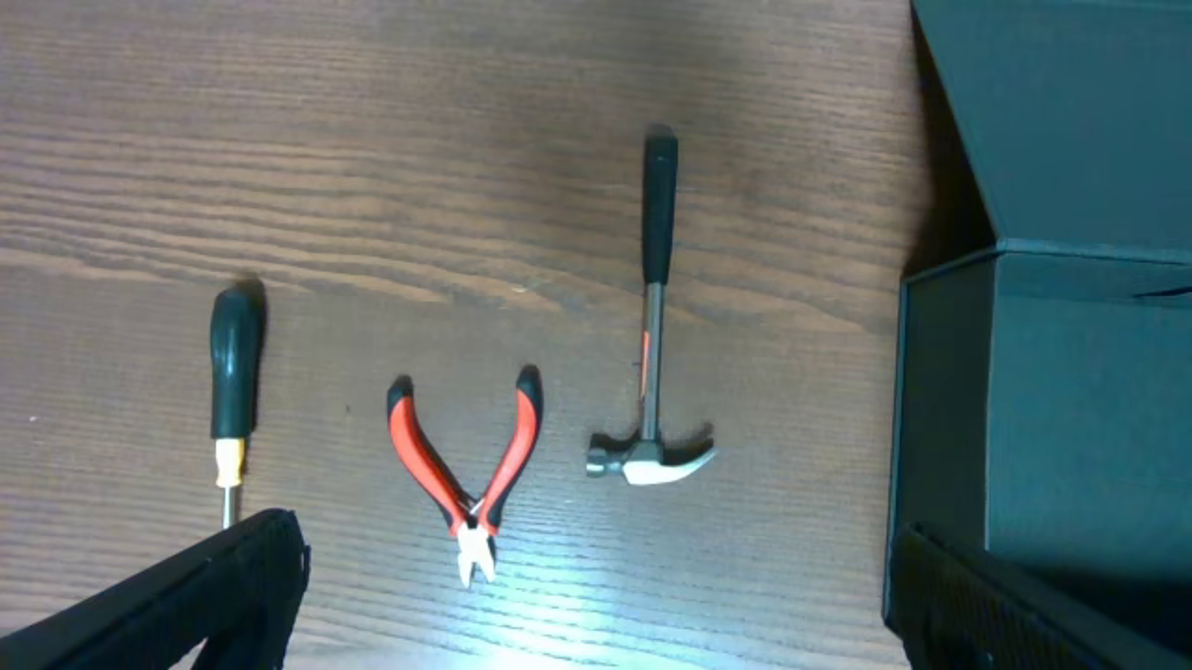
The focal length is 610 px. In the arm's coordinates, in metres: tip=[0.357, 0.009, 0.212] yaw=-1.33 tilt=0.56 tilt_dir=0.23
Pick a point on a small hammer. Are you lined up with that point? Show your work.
Small hammer: at (636, 456)
Spot straight below the gripper: (594, 446)
Error right in the picture ~ 0.022 m
Error up in the picture ~ -0.004 m
Picture right, in the arm's axes = (cos(yaw), sin(yaw)) = (cos(-1.33), sin(-1.33)) = (0.238, -0.971)
Picture up, in the arm's axes = (-sin(yaw), cos(yaw)) = (0.971, 0.238)
Move = error right * picture right + error up * picture up = 0.022 * (0.238, -0.971) + (-0.004) * (0.971, 0.238) = (0.001, -0.022) m
Target = tip + move = (0.357, 0.009) + (0.001, -0.022) = (0.358, -0.013) m
Distance to move = sqrt(0.001**2 + (-0.022)**2) = 0.022 m
Lined up (within 0.02 m)? 0.022 >= 0.02, so no
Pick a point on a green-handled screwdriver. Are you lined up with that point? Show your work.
Green-handled screwdriver: at (237, 315)
Spot straight below the gripper: (594, 446)
Error right in the picture ~ -0.181 m
Error up in the picture ~ 0.065 m
Picture right, in the arm's axes = (cos(yaw), sin(yaw)) = (cos(-1.33), sin(-1.33)) = (0.238, -0.971)
Picture up, in the arm's axes = (-sin(yaw), cos(yaw)) = (0.971, 0.238)
Move = error right * picture right + error up * picture up = -0.181 * (0.238, -0.971) + 0.065 * (0.971, 0.238) = (0.020, 0.191) m
Target = tip + move = (0.357, 0.009) + (0.020, 0.191) = (0.377, 0.200) m
Distance to move = sqrt(0.020**2 + 0.191**2) = 0.192 m
Lined up (within 0.02 m)? 0.192 >= 0.02, so no
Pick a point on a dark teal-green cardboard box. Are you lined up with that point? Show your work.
Dark teal-green cardboard box: at (1040, 466)
Spot straight below the gripper: (594, 446)
Error right in the picture ~ 0.234 m
Error up in the picture ~ -0.009 m
Picture right, in the arm's axes = (cos(yaw), sin(yaw)) = (cos(-1.33), sin(-1.33)) = (0.238, -0.971)
Picture up, in the arm's axes = (-sin(yaw), cos(yaw)) = (0.971, 0.238)
Move = error right * picture right + error up * picture up = 0.234 * (0.238, -0.971) + (-0.009) * (0.971, 0.238) = (0.047, -0.229) m
Target = tip + move = (0.357, 0.009) + (0.047, -0.229) = (0.404, -0.220) m
Distance to move = sqrt(0.047**2 + (-0.229)**2) = 0.234 m
Lined up (within 0.02 m)? 0.234 >= 0.02, so no
